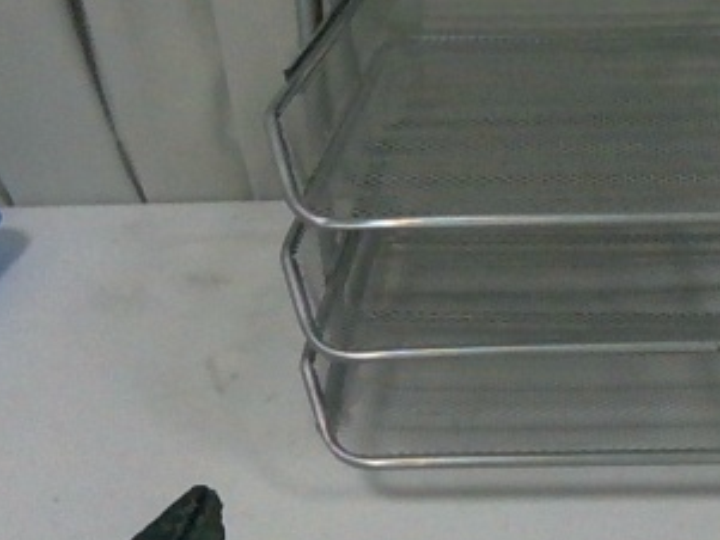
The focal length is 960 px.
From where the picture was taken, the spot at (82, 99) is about 72 centimetres away.
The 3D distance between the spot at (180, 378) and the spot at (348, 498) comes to 15 centimetres.
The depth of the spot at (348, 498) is 47 centimetres.
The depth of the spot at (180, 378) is 57 centimetres.
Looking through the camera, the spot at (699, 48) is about 64 centimetres away.
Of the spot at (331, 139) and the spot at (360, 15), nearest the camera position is the spot at (331, 139).
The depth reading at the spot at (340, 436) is 51 centimetres.
